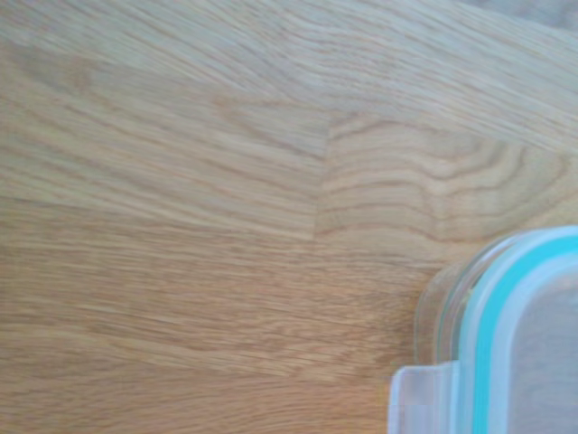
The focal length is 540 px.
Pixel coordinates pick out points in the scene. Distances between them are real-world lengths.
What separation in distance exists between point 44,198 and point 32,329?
0.04 m

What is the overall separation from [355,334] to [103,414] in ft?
0.30

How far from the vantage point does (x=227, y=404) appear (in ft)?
0.64

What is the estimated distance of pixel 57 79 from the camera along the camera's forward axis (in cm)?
18.6

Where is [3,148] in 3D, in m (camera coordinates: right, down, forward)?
(-0.098, -0.024, 0.182)

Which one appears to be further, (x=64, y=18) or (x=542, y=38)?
(x=542, y=38)

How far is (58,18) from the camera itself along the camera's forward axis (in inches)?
7.32

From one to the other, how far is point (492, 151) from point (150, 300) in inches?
5.67

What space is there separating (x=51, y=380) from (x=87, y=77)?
103 millimetres

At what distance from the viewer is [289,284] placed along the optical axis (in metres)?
0.20

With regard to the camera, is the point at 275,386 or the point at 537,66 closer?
the point at 275,386

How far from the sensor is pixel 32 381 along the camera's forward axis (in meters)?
0.18

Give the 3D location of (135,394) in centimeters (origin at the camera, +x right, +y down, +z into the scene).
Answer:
(-5.5, 6.0, 18.8)

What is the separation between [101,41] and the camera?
0.19 meters

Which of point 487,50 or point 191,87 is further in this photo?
point 487,50

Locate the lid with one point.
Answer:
[506,316]

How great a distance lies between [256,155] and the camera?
0.652 feet

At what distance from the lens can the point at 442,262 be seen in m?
0.21
